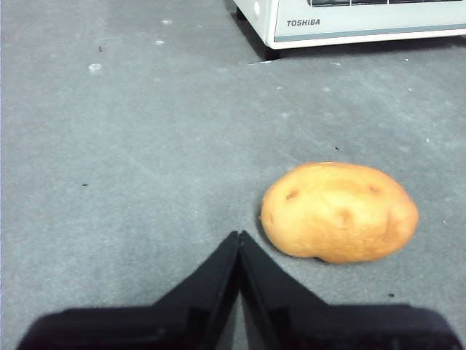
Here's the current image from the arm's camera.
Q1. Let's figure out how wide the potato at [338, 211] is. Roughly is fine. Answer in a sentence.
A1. A gripper closing on the potato at [338, 211] needs an opening of about 0.06 m.

